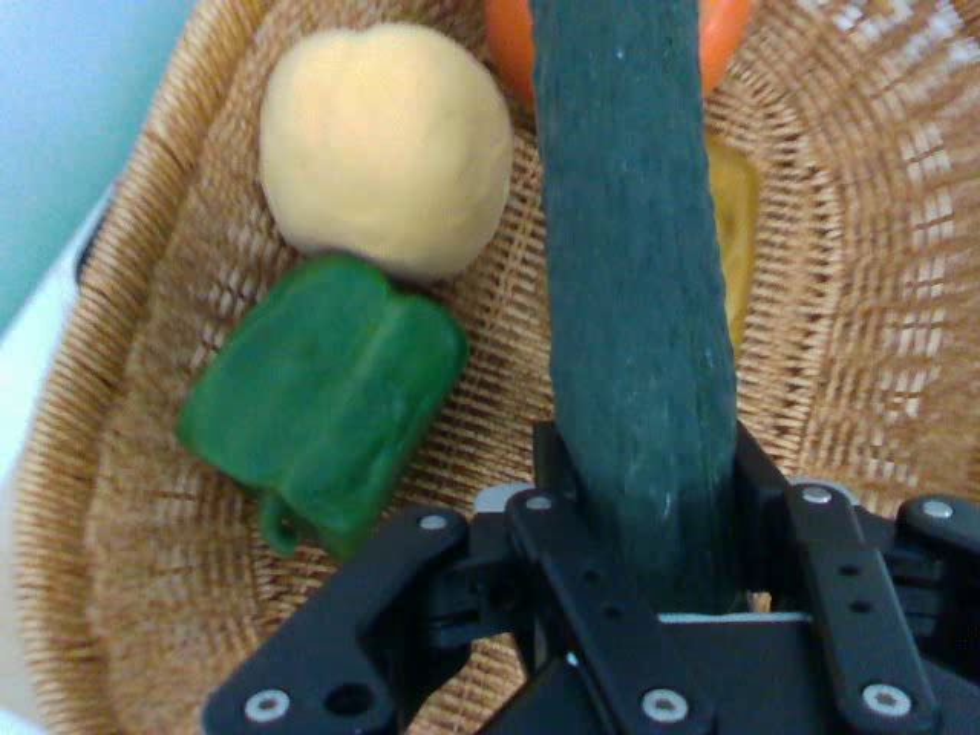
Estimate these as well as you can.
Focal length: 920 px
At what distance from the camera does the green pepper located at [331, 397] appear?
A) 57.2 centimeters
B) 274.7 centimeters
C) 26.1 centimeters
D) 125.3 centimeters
C) 26.1 centimeters
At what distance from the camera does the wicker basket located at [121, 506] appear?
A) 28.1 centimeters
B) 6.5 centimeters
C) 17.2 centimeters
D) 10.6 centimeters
A) 28.1 centimeters
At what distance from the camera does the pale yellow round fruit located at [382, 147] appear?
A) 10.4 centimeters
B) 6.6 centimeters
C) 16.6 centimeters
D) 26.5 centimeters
D) 26.5 centimeters
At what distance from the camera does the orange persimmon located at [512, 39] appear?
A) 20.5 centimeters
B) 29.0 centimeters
B) 29.0 centimeters
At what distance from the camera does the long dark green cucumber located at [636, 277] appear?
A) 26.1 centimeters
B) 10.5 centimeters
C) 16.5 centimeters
C) 16.5 centimeters
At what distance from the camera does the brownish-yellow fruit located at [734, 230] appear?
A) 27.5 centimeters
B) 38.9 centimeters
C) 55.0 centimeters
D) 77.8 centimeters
A) 27.5 centimeters
